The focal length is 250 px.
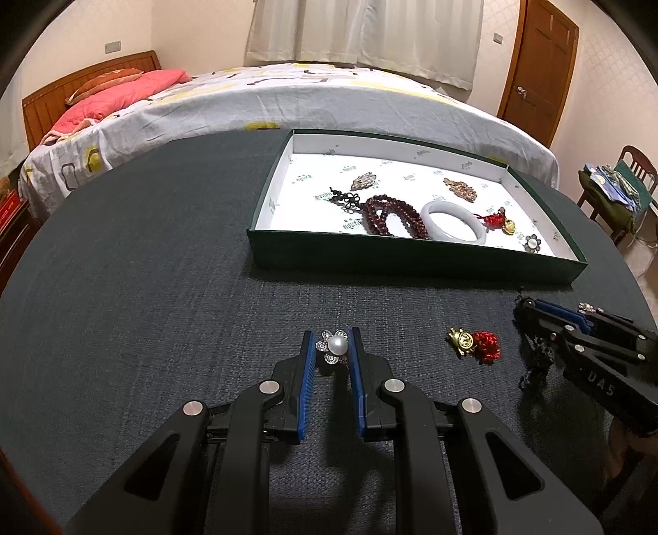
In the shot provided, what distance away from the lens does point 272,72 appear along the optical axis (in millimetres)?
748

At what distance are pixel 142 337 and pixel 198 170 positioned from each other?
9.55 inches

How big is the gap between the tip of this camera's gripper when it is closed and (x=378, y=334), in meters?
0.03

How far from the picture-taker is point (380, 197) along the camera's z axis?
22.2 centimetres

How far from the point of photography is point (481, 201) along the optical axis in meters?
0.27

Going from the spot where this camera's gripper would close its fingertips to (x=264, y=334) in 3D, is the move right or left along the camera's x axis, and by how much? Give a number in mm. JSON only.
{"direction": "left", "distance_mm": 39}

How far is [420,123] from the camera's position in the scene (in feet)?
1.48

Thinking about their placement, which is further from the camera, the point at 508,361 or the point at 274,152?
the point at 274,152

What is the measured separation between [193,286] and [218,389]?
7.7cm

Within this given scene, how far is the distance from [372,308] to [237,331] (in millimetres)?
85

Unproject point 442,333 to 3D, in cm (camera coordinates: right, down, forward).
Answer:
(7.1, 3.7, 14.8)

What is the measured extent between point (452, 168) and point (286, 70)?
39.62 inches

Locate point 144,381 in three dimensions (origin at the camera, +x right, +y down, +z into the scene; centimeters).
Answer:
(-11.1, 6.3, 11.0)

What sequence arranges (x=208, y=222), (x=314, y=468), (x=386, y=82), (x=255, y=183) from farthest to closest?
(x=386, y=82) → (x=255, y=183) → (x=208, y=222) → (x=314, y=468)

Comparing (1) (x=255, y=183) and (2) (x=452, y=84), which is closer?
(1) (x=255, y=183)

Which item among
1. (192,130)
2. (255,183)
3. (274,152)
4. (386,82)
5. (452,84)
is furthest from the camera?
(452,84)

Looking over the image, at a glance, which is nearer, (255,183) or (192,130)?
(255,183)

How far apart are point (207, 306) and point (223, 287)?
0.058 ft

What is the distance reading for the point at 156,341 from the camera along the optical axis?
0.419ft

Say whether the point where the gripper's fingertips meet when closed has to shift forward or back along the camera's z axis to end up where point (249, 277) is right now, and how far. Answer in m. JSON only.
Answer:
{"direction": "forward", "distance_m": 0.036}

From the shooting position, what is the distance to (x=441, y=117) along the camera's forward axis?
1.443 feet

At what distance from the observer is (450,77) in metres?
1.29

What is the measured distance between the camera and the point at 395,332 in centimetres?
14.7

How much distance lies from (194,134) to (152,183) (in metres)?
0.28

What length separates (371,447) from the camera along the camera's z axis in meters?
0.10

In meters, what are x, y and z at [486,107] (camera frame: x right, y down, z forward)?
(1.297, -1.410, 1.469)

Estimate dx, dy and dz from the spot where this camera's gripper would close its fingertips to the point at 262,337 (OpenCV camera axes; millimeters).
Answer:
(-40, 1, 9)
